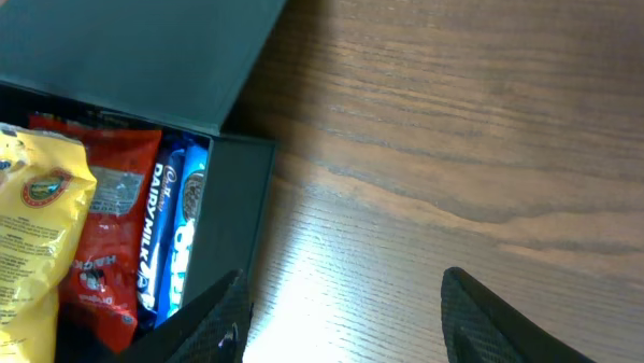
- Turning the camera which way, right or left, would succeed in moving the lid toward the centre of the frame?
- Left
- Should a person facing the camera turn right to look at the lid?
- Yes
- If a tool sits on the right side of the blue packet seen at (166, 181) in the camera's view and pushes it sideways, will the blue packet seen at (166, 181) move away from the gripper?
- Yes
